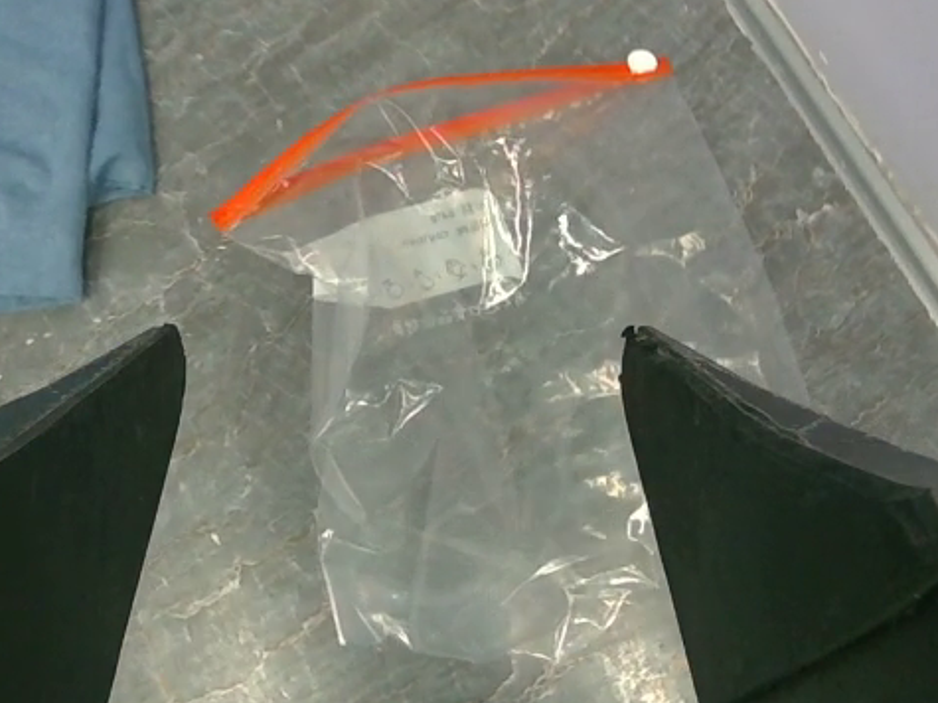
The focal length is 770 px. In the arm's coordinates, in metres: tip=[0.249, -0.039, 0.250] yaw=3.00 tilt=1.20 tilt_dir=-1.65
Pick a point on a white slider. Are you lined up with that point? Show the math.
White slider: pixel (640, 64)
Spot straight below the gripper: (479, 429)
Error right in the picture ≈ 0.094 m
Error up in the picture ≈ 0.191 m
Picture right, in the arm's axes = (cos(yaw), sin(yaw)) = (cos(3.00), sin(3.00)) = (-0.990, 0.141)
Picture up, in the arm's axes = (-sin(yaw), cos(yaw)) = (-0.141, -0.990)
Move = error right × picture right + error up × picture up = 0.094 × (-0.990, 0.141) + 0.191 × (-0.141, -0.990) = (-0.120, -0.176) m
Target = tip + move = (0.249, -0.039) + (-0.120, -0.176) = (0.129, -0.215) m
Distance to move = √((-0.120)² + (-0.176)²) = 0.213 m
Lined up (within 0.02 m)? 0.213 ≥ 0.02, so no
